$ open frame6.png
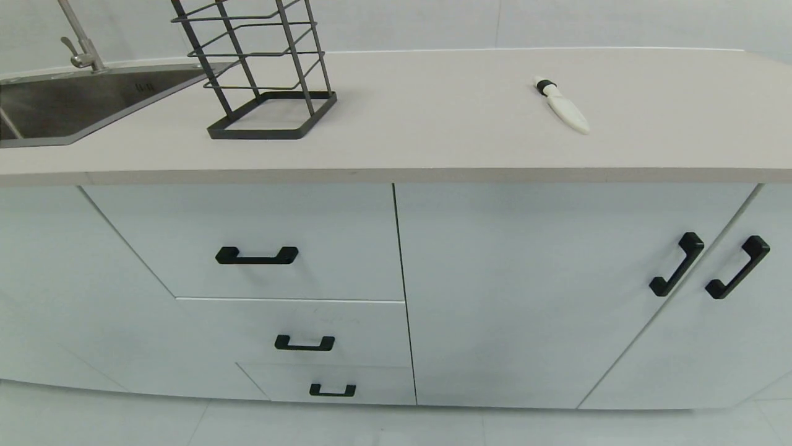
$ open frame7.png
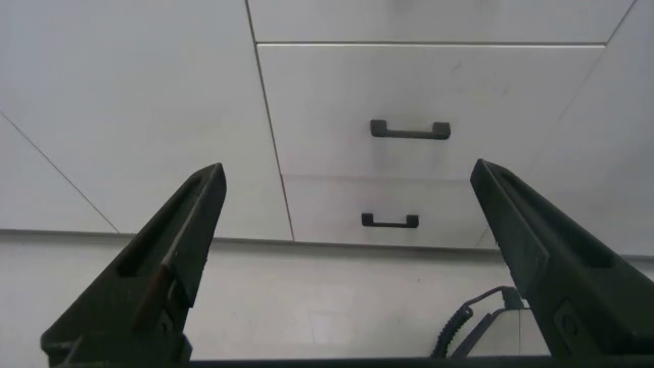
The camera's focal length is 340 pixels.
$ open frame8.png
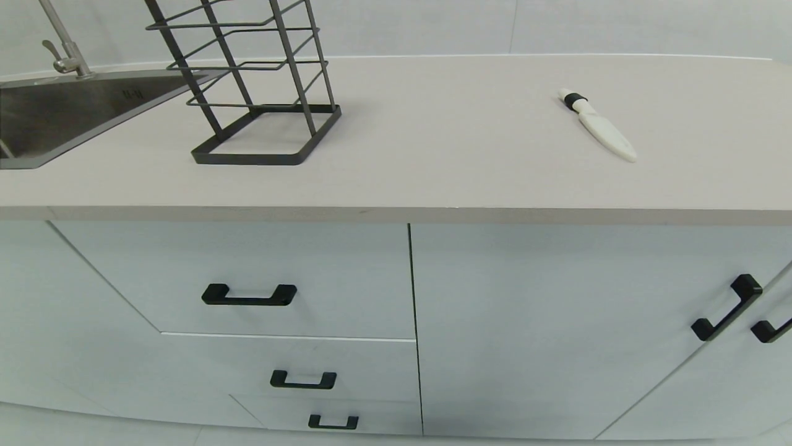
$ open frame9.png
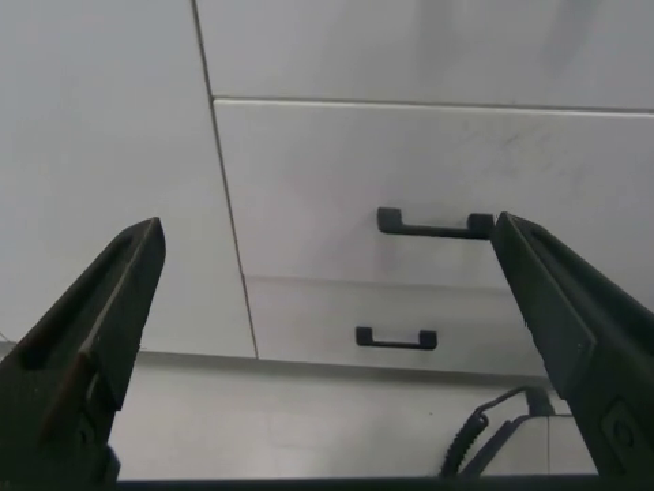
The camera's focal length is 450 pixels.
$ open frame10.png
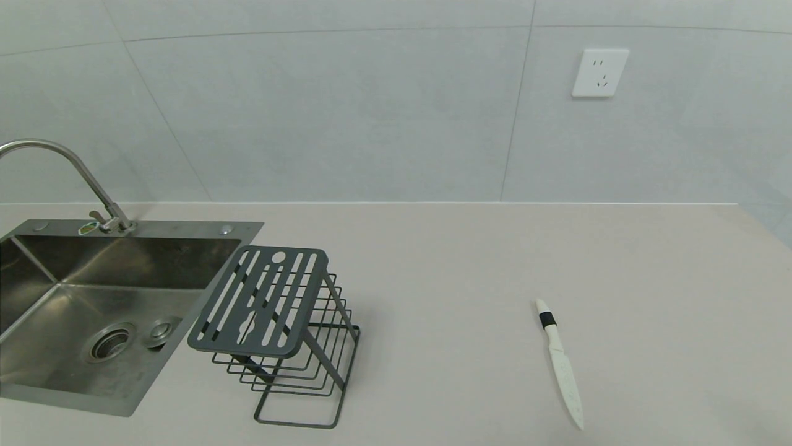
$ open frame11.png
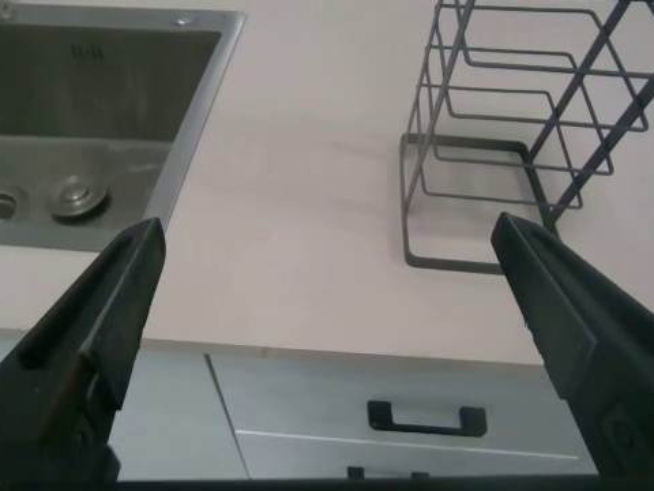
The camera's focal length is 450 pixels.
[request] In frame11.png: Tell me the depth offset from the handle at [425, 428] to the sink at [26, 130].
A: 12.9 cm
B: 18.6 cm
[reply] B: 18.6 cm
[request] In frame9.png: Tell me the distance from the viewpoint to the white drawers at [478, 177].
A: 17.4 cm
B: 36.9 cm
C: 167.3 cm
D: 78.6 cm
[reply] B: 36.9 cm
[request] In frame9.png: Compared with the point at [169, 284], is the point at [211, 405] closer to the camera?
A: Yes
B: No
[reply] B: No
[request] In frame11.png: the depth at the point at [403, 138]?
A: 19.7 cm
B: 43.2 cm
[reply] B: 43.2 cm
